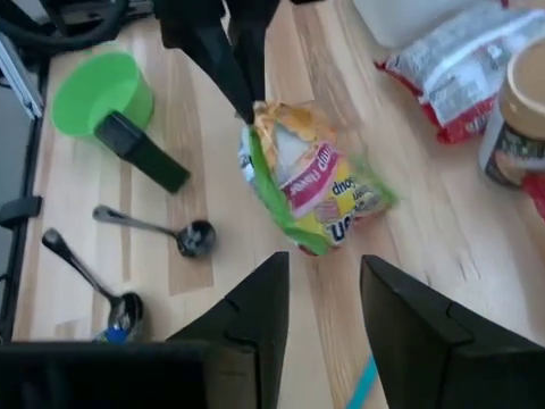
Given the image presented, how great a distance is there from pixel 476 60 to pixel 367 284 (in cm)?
28.2

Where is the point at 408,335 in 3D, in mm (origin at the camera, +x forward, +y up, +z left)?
(70, -25, -26)

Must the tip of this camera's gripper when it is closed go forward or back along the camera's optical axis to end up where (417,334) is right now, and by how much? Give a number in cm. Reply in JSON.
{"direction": "back", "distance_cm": 4.3}

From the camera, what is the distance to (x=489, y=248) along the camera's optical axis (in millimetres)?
275

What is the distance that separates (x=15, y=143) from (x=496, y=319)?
0.601 meters

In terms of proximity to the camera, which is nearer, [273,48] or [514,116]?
[514,116]

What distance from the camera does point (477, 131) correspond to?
11.42 inches

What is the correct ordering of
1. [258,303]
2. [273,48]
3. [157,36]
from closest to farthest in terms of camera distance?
[258,303], [273,48], [157,36]

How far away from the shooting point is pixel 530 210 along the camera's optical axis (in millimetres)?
275

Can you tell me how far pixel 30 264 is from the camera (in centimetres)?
42.7

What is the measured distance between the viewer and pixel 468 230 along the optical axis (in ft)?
0.937

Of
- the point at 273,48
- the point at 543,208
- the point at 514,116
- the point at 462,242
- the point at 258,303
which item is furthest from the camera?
the point at 273,48

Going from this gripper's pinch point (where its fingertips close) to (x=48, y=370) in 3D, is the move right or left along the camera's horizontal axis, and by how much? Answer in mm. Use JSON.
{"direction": "left", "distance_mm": 38}

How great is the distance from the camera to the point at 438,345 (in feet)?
0.192

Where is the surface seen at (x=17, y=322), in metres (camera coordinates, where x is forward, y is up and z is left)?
(0.401, -0.124, 0.268)

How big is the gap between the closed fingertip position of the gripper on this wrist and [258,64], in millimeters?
155

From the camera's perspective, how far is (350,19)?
41.1cm

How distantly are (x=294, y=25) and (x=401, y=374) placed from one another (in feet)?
1.436

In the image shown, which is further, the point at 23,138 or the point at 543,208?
the point at 23,138

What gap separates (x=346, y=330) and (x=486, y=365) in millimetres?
256

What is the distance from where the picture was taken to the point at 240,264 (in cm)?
34.1

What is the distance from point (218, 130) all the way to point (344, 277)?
0.705 ft

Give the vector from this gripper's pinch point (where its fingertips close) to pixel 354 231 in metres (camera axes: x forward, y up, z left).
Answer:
(0.208, -0.004, -0.055)

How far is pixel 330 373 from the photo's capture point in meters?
0.281

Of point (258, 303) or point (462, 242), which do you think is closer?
point (258, 303)

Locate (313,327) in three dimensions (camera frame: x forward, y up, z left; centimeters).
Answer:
(29.8, -10.0, -3.4)

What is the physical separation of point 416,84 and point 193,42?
19.5cm
